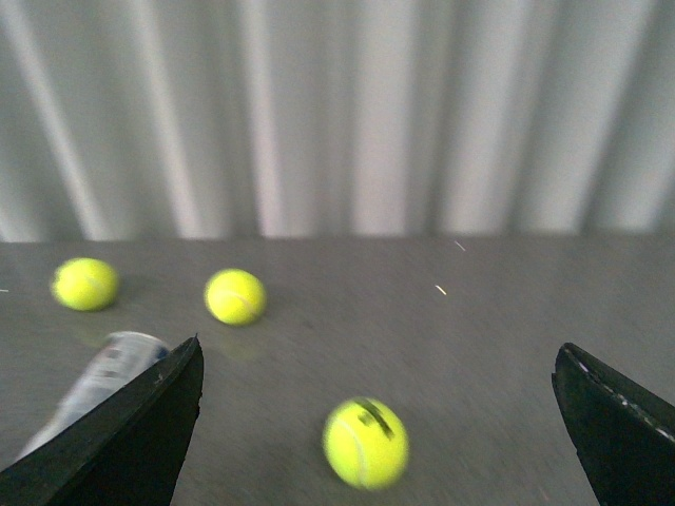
Let's figure out how wide the ball at pixel column 364, row 434 is. Answer in centimeters. Just the number.

7

camera to the ball at pixel column 364, row 434 distance pls
Answer in centimeters. Just the number.

33

